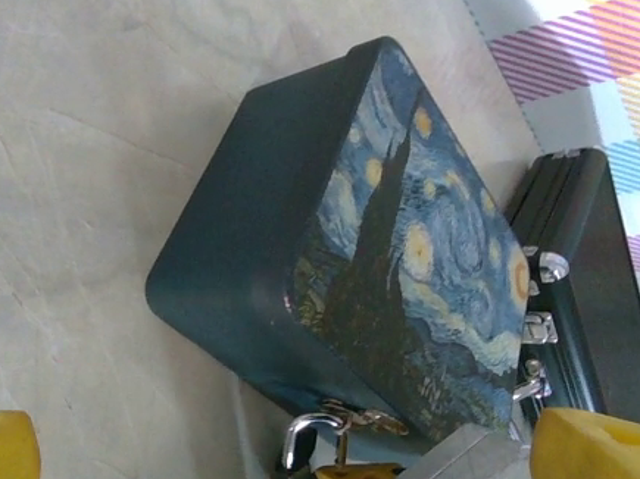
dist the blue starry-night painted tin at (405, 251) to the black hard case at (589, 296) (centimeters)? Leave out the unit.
29.0
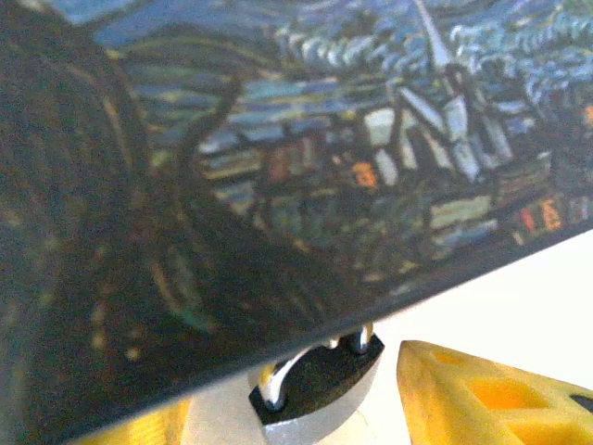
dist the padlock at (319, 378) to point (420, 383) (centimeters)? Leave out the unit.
3.0
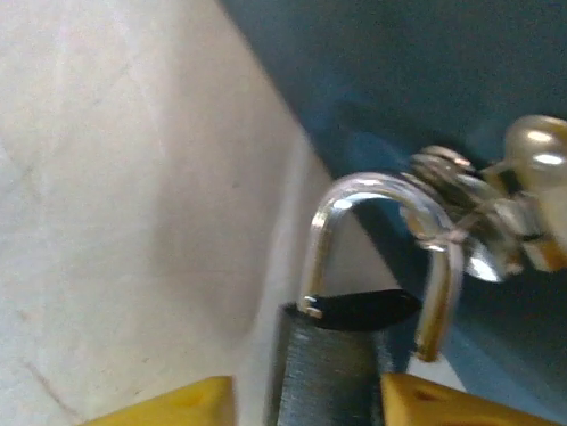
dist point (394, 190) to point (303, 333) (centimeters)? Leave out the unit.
3.1
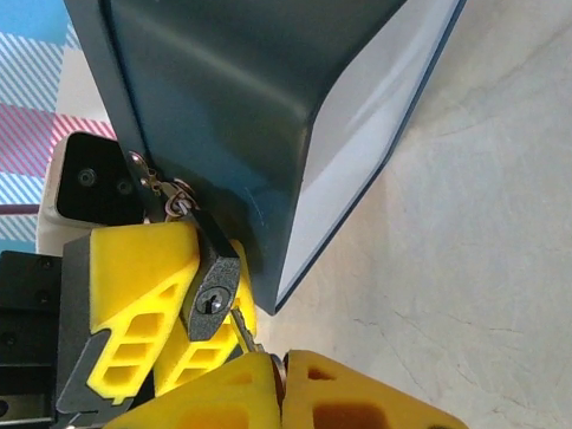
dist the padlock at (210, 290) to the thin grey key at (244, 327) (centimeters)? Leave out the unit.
2.5
